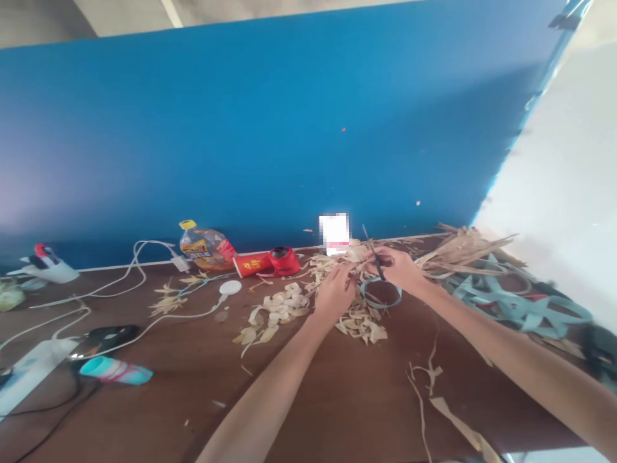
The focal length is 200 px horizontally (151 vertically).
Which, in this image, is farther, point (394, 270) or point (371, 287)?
point (371, 287)

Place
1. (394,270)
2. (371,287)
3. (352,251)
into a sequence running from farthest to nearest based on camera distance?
(352,251)
(371,287)
(394,270)

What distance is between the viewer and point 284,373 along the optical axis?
30.0cm

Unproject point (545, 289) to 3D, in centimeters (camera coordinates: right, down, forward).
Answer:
(47.6, 15.6, 35.7)

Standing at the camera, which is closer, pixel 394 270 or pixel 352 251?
pixel 394 270

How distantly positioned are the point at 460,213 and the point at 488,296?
11.68 inches

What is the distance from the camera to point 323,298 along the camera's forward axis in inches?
14.81

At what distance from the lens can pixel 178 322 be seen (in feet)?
1.49

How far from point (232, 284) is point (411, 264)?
0.43 metres

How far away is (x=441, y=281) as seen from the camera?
421mm

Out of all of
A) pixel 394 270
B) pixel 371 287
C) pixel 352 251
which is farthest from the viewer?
pixel 352 251

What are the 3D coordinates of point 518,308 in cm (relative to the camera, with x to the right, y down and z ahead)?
(38.7, 18.9, 33.3)

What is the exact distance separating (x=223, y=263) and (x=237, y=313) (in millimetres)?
188

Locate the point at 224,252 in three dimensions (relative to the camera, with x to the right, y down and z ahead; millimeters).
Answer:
(-220, 74, 561)

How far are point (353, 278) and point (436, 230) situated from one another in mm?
358

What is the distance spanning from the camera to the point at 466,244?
0.43 meters

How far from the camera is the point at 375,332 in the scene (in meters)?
0.35

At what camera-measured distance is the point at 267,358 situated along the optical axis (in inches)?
14.25

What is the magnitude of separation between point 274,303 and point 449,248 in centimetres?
41.6

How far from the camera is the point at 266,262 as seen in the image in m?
0.55

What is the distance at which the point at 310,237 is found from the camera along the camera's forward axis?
602mm

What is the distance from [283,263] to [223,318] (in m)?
0.19
